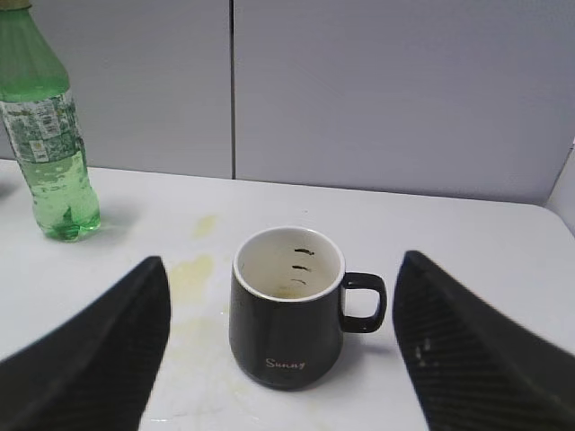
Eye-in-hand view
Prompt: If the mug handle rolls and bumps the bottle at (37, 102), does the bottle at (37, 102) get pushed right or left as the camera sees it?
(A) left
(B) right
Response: (A)

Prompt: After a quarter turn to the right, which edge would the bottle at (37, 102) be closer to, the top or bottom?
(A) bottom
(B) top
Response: (B)

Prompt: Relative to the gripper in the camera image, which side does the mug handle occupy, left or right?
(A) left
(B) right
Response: (B)

